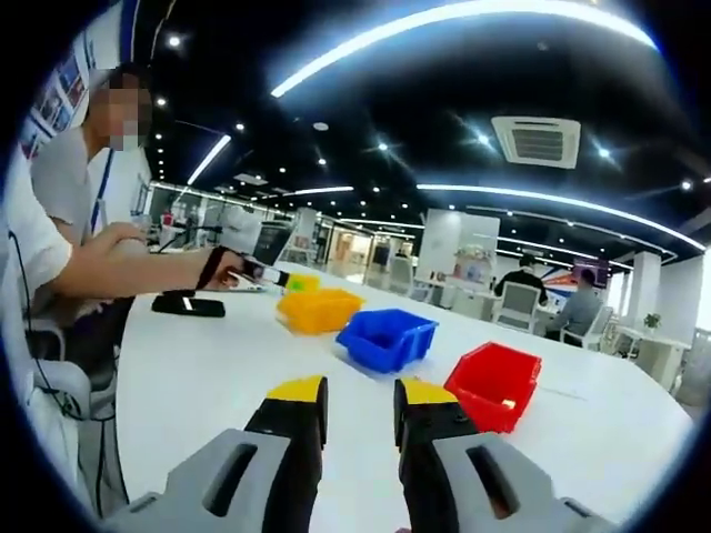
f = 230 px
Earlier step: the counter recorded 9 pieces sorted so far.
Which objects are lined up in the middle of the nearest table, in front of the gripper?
Yellow, blue and red plastic bins

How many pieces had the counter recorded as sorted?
9 pieces

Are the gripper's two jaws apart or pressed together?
Apart

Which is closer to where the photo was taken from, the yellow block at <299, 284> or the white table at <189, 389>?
the white table

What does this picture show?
A gripper with yellow-tipped jaws faces colourful plastic bins on a white table in a busy open-plan office, with a person reaching in from the left.

